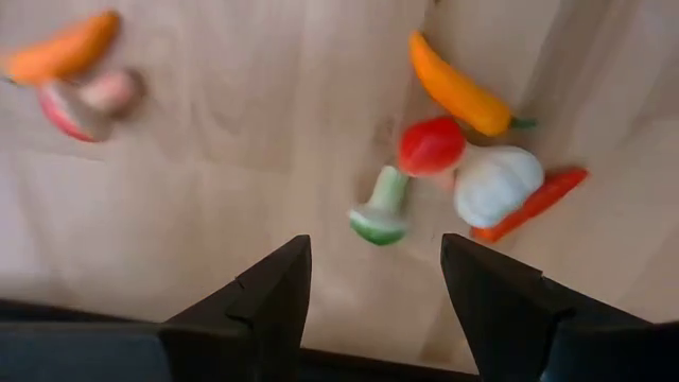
Suppose a hand presses on the camera-view left side of the garlic bulb and shoves it sideways; will the garlic bulb go away from the gripper or toward the gripper?
Answer: away from the gripper
After rotating the image 180 degrees, would the green-stemmed mushroom be shown lower than the tomato seen at (431, 145)?
Answer: no
If this camera image were flipped horizontally once, which side of the green-stemmed mushroom would the garlic bulb be on: right or left?
Answer: left
Scanning the photo from top to bottom, which of the orange pepper seen at (457, 94) or the garlic bulb would you reach last?
Answer: the garlic bulb
